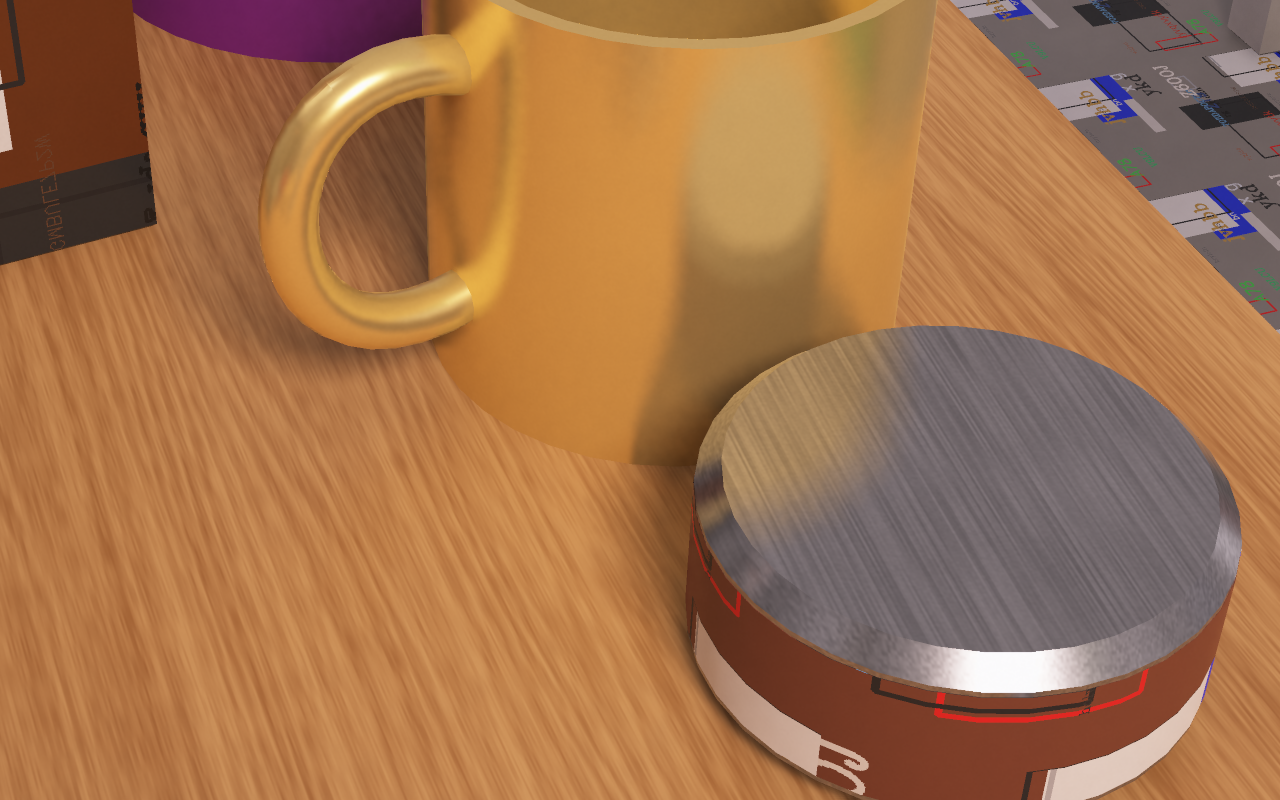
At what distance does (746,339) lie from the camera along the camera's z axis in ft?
1.316

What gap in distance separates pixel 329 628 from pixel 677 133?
0.321 ft

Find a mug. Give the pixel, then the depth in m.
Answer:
(624, 201), 0.382 m

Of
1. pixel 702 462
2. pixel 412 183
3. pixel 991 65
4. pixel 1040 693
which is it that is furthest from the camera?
pixel 991 65

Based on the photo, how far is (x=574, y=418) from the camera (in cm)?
41.3

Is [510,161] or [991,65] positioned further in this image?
[991,65]

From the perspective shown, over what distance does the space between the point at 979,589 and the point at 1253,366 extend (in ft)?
0.414

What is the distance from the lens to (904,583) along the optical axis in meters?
0.344

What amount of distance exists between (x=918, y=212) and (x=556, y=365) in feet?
0.354

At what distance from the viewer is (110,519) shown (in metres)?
0.400

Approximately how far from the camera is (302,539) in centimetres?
39.8

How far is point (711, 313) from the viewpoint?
39.6 centimetres

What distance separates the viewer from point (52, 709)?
36.6 centimetres

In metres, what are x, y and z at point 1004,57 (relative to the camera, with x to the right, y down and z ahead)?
(0.083, -0.078, 0.531)

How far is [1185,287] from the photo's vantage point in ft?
1.524

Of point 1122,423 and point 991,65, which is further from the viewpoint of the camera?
point 991,65

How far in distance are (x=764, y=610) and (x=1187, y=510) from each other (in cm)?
6.9

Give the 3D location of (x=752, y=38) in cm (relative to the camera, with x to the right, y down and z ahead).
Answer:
(1.8, -5.6, 36.6)
